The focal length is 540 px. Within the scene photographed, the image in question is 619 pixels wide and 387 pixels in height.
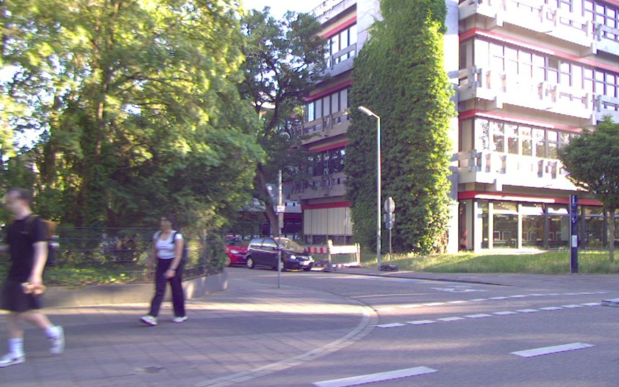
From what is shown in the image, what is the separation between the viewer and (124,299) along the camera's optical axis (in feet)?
33.5

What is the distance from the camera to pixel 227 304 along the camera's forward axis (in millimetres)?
11461

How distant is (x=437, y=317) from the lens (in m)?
10.1

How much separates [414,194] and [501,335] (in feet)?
63.2

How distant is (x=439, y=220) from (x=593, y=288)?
39.2 feet

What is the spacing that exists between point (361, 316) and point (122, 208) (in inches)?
199

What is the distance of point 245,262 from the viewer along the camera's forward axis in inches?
987

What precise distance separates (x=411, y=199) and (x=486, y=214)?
5.07 meters

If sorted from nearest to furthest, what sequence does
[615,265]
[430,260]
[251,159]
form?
[251,159]
[615,265]
[430,260]

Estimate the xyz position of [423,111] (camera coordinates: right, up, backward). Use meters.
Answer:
(5.65, 3.90, -27.26)

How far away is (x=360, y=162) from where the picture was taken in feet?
104

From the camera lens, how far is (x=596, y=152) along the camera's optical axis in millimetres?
20599

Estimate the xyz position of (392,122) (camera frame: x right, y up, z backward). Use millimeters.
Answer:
(4335, 3555, -28744)

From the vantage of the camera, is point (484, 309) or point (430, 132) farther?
point (430, 132)

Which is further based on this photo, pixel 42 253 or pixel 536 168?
pixel 536 168

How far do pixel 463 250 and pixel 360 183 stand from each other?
22.3 feet

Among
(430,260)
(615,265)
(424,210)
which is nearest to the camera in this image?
(615,265)

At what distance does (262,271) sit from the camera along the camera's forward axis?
76.1 feet

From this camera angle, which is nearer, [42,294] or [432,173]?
[42,294]

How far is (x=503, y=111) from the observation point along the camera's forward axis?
100 feet

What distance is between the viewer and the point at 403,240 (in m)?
27.9

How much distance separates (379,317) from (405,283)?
6.91 metres

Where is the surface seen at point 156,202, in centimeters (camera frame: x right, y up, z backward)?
(-303, -17, -1080)
